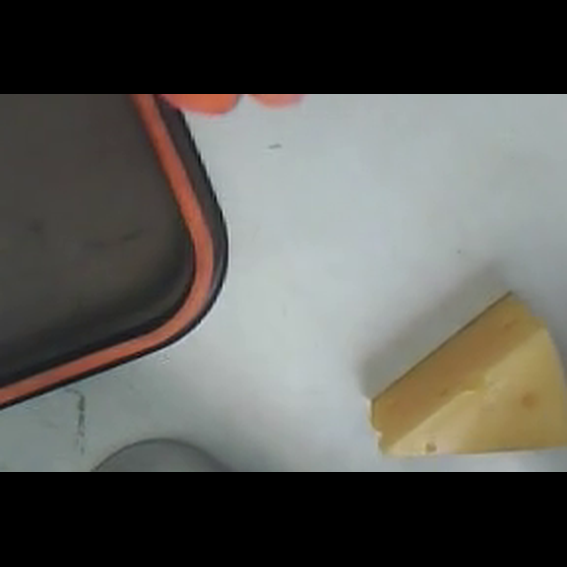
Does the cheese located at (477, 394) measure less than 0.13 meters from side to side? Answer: Yes.
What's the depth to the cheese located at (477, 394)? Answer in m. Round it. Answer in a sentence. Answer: The depth of the cheese located at (477, 394) is 0.33 meters.
